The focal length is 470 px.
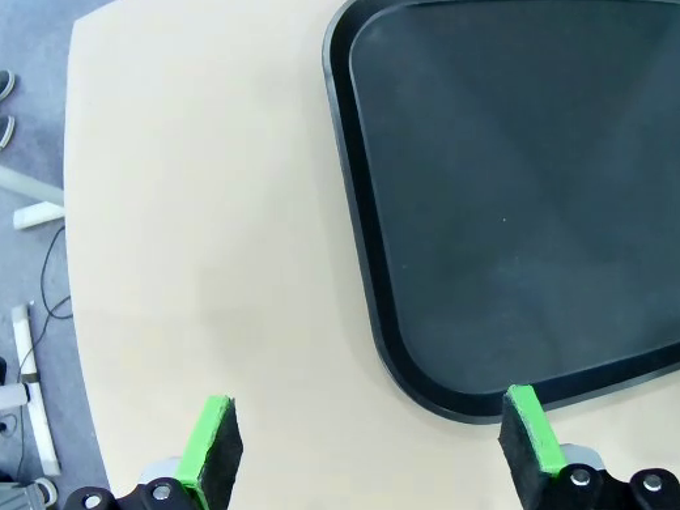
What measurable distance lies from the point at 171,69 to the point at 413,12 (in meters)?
0.159

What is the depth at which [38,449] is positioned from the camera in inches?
44.77

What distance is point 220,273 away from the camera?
0.262 m

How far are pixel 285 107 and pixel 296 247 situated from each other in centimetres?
8.4

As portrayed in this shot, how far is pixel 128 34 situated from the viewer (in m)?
0.289

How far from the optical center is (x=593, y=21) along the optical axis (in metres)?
0.260

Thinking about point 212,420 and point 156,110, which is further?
point 156,110

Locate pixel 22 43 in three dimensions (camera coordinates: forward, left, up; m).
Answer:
(1.376, 1.207, 0.801)

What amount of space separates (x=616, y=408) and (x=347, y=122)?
228 mm

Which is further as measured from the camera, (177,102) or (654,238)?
(177,102)

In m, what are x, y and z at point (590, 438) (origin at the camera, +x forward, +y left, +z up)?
(0.234, -0.145, -0.107)

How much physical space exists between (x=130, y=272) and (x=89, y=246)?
37 millimetres

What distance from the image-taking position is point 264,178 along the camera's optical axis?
0.267 meters

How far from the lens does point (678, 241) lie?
24.0cm

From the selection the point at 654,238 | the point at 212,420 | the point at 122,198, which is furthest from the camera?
the point at 122,198

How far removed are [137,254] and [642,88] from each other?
33.7 cm

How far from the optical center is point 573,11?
0.860ft

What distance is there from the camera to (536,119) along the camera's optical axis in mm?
255

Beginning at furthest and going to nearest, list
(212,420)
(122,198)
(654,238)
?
(122,198) > (654,238) > (212,420)

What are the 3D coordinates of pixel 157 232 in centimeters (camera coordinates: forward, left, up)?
(26.8, 10.9, 1.4)

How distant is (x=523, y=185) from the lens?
0.252m

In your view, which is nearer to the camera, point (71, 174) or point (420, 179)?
point (420, 179)

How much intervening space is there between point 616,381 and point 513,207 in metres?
0.115
